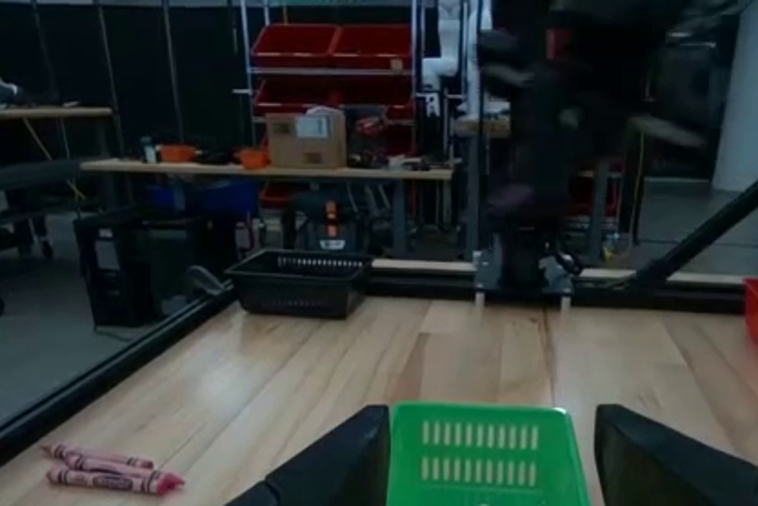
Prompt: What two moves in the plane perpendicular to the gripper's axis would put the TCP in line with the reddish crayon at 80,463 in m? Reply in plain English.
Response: The gripper is lined up with the reddish crayon at 80,463 once it moves 0.263 meters to the left and 0.163 meters down.

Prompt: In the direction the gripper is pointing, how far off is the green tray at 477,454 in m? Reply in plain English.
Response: Looking down the gripper's axis, the fingertips are behind the green tray by 0.231 meters.

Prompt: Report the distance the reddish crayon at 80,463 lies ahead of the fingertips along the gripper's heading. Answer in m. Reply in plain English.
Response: Along the tool axis, the reddish crayon at 80,463 sits beyond the tool tip by 0.245 meters.

